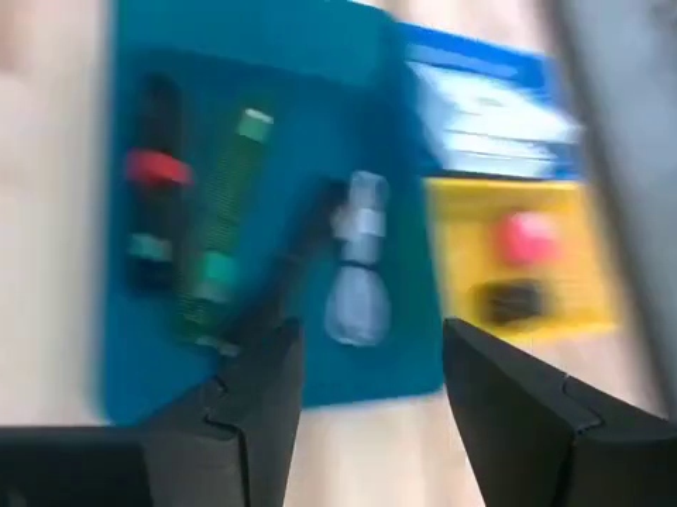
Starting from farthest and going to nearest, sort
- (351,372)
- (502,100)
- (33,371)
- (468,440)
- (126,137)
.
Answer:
(502,100) > (351,372) > (126,137) > (33,371) > (468,440)

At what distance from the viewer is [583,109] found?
50.6 centimetres

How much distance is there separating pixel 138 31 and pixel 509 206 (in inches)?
11.79

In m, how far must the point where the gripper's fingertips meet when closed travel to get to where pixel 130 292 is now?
0.201

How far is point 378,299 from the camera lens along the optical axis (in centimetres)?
32.2

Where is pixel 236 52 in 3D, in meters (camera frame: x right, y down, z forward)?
(-0.074, -0.146, 0.332)

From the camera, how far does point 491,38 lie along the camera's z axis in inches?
18.78

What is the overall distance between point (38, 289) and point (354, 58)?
0.269 m

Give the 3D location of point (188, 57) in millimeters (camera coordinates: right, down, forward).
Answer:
(-106, -138, 321)

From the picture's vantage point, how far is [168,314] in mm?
269

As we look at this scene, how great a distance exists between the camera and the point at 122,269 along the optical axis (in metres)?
0.262

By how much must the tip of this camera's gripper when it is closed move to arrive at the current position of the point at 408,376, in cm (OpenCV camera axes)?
(3.3, 5.6, 17.0)

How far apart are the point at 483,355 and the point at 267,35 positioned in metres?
0.305

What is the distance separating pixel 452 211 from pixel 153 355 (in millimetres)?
243

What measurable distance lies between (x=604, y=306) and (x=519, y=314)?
6.5cm

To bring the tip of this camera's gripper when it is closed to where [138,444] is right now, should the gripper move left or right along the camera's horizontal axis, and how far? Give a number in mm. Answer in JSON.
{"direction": "left", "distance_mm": 25}

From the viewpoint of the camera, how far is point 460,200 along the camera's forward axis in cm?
35.1

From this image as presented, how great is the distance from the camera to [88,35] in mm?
297

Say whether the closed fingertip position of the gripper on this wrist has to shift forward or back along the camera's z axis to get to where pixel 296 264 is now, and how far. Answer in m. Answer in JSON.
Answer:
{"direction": "forward", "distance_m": 0.182}

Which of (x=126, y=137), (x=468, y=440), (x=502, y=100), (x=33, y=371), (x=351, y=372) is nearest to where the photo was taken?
(x=468, y=440)

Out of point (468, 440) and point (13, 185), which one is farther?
point (13, 185)

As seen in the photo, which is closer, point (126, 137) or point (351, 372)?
point (126, 137)

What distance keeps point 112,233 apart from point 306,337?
0.135 m

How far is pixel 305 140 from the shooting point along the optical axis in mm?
343

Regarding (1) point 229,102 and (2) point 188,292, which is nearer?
(2) point 188,292

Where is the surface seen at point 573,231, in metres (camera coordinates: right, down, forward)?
(0.190, -0.018, 0.373)

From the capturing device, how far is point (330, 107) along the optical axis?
0.362 meters
